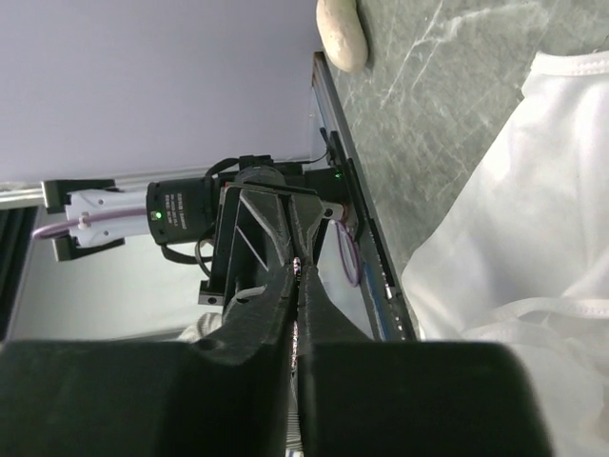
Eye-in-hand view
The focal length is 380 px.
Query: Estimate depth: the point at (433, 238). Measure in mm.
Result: It's roughly 324 mm from the lens.
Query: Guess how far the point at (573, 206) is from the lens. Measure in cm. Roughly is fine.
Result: Roughly 18 cm.
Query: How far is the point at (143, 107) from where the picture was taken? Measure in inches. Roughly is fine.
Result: That's 30 in.
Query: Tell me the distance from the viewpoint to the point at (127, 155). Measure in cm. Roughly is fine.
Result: Somewhere near 87 cm.
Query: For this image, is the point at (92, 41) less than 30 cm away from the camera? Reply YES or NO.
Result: NO
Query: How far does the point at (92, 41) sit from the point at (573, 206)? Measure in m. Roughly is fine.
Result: It comes to 0.76 m.
